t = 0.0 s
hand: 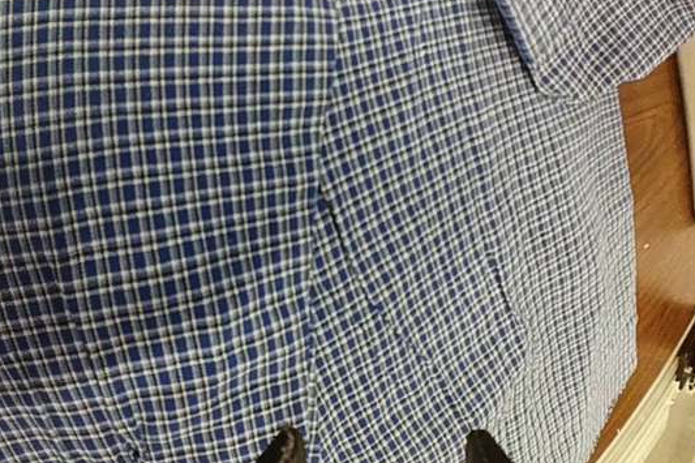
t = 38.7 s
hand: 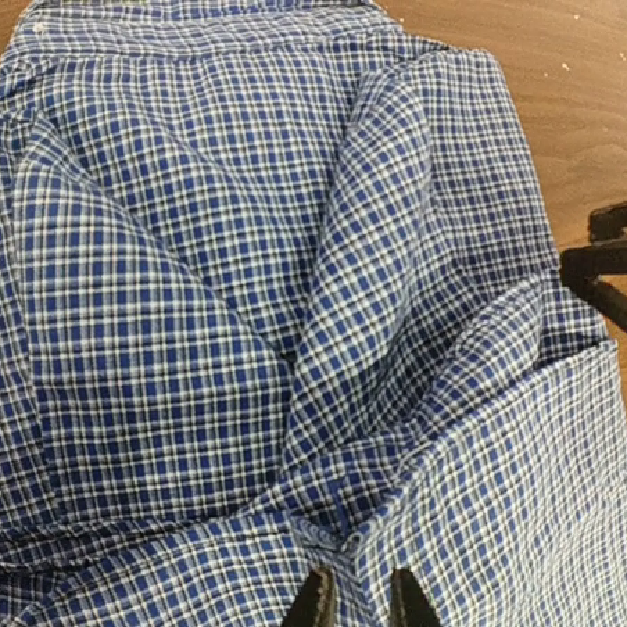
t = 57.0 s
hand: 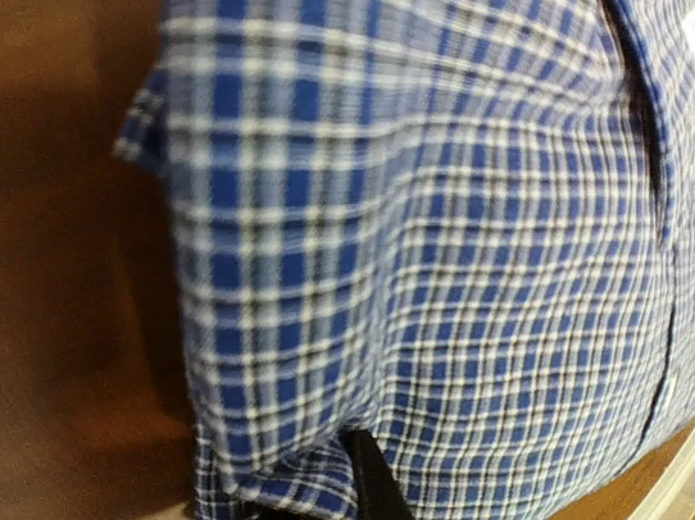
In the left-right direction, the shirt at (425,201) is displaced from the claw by two centimetres right.
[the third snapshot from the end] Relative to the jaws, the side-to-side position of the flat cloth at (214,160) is five centimetres left.
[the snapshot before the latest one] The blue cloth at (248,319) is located ten centimetres from the end effector's fingertips.
